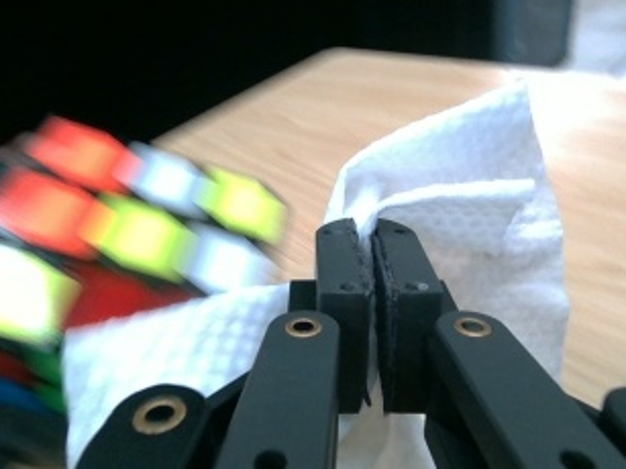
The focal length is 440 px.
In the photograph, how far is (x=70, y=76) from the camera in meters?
0.84

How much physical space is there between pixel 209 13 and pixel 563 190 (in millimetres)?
943

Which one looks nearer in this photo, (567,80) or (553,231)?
(553,231)

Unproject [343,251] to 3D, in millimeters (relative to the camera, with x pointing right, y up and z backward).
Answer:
(6, -3, -89)

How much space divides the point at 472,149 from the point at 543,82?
391 millimetres

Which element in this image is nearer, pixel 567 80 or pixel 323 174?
pixel 323 174

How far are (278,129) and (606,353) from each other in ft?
1.21

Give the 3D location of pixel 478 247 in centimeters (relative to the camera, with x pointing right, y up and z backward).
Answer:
(4.0, -0.3, -10.7)

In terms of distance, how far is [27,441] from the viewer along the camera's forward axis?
9.9cm

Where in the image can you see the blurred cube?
(98, 251)

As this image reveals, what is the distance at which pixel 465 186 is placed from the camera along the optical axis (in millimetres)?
101

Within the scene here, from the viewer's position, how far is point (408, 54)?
1365 millimetres

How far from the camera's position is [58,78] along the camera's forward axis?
2.729 feet

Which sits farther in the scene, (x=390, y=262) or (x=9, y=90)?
(x=9, y=90)

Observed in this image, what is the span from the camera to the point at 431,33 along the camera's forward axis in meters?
1.31

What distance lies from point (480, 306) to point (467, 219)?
0.094 ft

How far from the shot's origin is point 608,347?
204mm

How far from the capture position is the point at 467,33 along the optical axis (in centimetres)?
128.4

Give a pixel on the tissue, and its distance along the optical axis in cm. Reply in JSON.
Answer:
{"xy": [465, 209], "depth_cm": 10.1}
